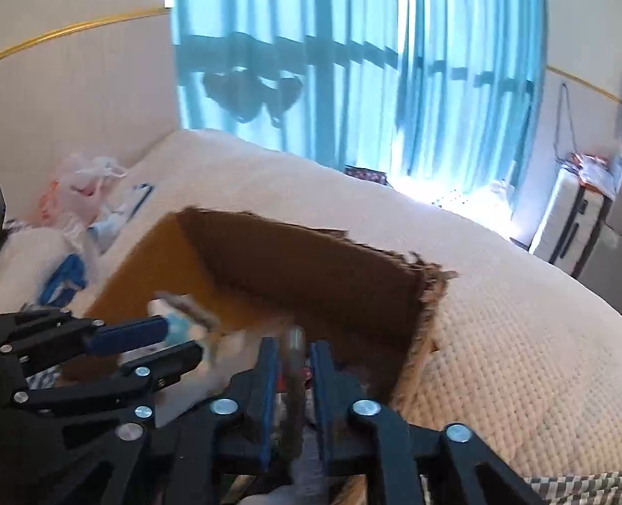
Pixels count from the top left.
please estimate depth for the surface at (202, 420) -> It's roughly 7.1 cm from the lens.
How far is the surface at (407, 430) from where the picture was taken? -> Close to 7.0 cm.
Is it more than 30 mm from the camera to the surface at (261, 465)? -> Yes
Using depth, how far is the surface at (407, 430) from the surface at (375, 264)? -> Straight line: 17.6 cm.
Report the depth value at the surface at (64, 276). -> Estimated at 42.2 cm.
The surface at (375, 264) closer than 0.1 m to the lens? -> No
